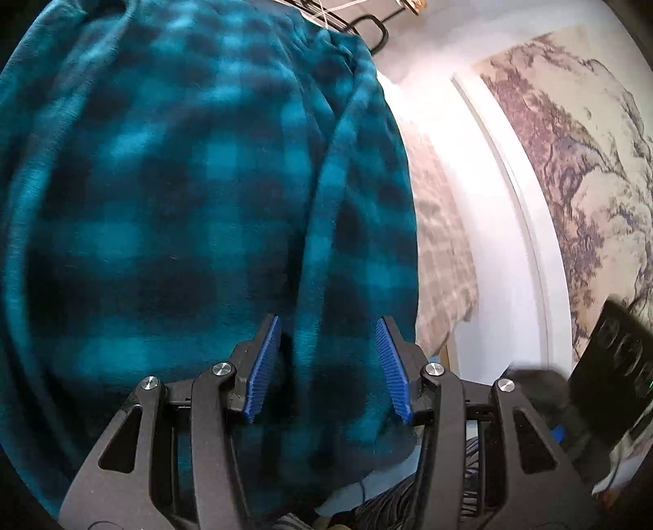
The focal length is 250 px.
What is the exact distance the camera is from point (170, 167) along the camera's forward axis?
0.348 feet

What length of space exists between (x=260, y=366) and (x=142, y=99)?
0.163m

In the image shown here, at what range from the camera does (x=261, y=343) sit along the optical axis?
9.4 centimetres

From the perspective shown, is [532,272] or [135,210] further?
[532,272]

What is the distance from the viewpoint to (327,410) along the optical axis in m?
0.130

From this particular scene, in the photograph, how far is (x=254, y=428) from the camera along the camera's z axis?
0.101m

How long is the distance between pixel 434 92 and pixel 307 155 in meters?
1.334

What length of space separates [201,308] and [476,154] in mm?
1241

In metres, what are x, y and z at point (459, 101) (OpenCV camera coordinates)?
(0.671, -0.791, 0.943)

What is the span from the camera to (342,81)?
0.759 ft

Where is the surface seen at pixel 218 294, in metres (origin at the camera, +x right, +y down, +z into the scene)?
(-0.051, 0.016, 0.111)

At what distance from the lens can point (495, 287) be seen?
96.0 centimetres

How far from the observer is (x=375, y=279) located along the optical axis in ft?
0.575

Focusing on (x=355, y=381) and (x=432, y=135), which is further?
(x=432, y=135)

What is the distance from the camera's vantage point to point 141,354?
0.079m

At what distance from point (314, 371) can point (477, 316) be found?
1.192 metres

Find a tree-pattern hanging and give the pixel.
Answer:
(579, 162)
